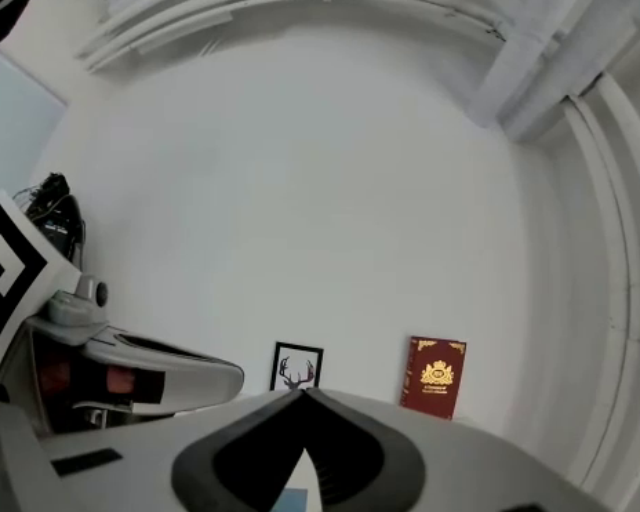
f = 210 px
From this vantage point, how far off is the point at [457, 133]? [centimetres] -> 77.5 centimetres
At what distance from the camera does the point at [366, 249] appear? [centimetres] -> 67.0 centimetres
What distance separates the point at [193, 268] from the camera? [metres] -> 0.690 metres
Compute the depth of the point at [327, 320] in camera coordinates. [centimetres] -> 62.0 centimetres
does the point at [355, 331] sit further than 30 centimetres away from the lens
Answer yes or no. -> yes
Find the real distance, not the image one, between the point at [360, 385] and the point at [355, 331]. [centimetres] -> 17.3 centimetres
